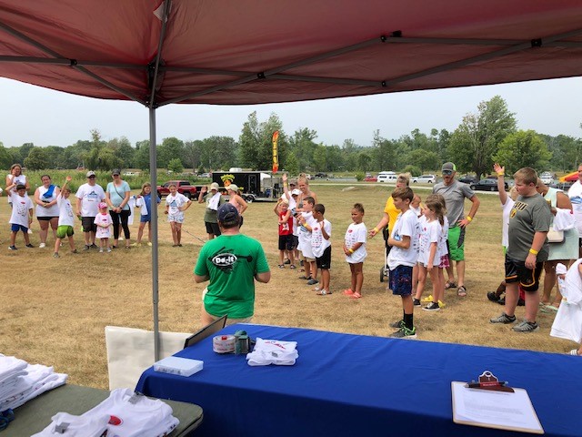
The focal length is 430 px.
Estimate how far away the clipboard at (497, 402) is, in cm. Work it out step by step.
Opposite edges: (451, 402), (536, 413)
Actual size ≈ 37.1 cm
Apparent size = √((536 − 451)² + (413 − 402)²) = 86 px
Depth = focal length × actual size / apparent size = 430 × 37.1 / 86 = 185.5 cm
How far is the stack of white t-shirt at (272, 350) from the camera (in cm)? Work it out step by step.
Opposite edges: (246, 355), (298, 355)
Actual size ≈ 28.8 cm
Apparent size = 298 − 246 = 52 px
Depth = focal length × actual size / apparent size = 430 × 28.8 / 52 = 238.2 cm
